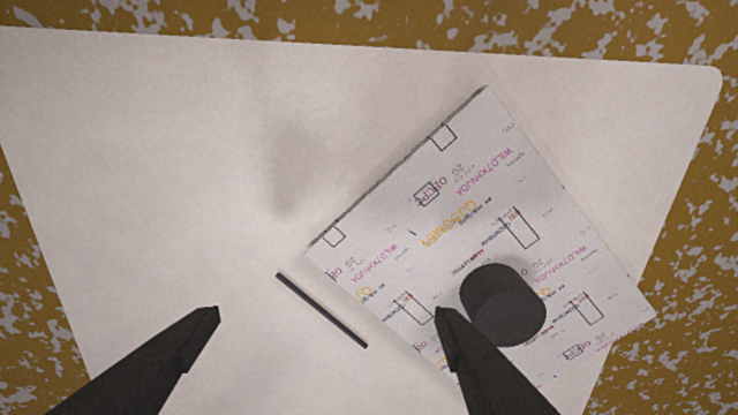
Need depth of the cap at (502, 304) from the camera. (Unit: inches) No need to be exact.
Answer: 6 inches
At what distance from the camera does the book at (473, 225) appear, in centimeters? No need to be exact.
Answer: 16 centimeters
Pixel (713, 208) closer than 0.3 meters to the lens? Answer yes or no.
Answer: yes
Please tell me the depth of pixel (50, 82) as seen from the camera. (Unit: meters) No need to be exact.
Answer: 0.13 meters
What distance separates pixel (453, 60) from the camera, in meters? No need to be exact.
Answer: 0.14 meters
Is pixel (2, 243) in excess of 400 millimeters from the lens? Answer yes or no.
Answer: no
